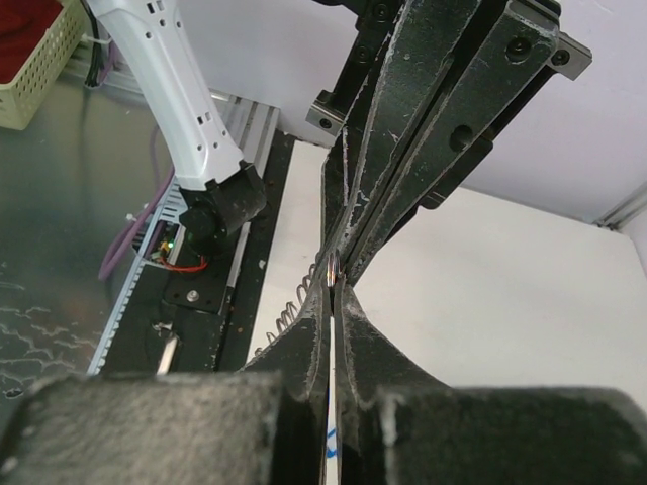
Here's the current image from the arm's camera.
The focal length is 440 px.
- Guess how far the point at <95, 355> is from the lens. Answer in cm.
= 48.7
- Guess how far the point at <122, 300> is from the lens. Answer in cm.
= 52.7
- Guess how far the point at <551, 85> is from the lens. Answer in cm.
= 69.1
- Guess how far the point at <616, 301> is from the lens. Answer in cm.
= 74.9
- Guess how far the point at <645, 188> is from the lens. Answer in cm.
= 83.1
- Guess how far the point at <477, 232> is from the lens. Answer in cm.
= 75.3
